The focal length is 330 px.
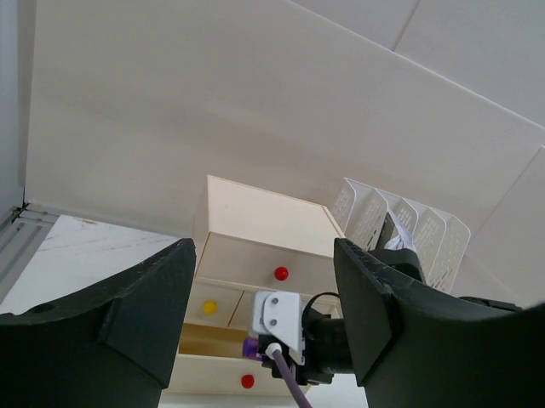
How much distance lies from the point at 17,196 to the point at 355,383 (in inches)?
30.36

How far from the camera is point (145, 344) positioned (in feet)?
0.307

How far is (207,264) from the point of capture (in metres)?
0.430

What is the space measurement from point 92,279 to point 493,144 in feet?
3.186

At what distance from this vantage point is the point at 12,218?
65.6 centimetres

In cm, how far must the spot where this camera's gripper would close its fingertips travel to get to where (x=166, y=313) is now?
5.2

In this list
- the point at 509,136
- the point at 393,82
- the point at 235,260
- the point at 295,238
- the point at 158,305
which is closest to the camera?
the point at 158,305

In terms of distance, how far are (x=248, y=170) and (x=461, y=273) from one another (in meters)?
0.750

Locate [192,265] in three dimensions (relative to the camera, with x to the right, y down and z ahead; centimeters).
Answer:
(-3.6, 2.5, 14.7)

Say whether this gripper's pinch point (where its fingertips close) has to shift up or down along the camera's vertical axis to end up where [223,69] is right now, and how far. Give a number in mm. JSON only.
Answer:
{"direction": "up", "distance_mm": 289}

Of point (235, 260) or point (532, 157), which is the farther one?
point (532, 157)

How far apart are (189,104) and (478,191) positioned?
798 millimetres

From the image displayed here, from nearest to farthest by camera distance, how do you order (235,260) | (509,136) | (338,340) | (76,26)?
(338,340)
(235,260)
(76,26)
(509,136)

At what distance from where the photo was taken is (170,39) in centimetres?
60.7

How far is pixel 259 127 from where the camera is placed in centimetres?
71.9

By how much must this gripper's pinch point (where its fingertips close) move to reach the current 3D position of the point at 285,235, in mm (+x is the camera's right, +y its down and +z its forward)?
(21, 21, 320)

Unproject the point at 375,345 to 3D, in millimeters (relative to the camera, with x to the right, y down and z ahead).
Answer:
(27, 36, 88)

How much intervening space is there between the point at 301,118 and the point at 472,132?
17.46 inches

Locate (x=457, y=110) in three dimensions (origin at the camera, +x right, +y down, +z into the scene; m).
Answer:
(0.435, -0.235, 0.786)

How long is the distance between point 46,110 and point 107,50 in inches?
6.61

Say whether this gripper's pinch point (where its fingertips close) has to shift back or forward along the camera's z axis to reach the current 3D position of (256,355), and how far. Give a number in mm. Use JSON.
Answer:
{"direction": "forward", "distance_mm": 156}

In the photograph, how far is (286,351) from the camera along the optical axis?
12.06 inches

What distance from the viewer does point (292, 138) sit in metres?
0.744

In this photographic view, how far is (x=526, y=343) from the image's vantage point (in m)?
0.039

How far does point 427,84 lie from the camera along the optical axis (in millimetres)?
741

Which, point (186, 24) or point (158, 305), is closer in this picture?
point (158, 305)
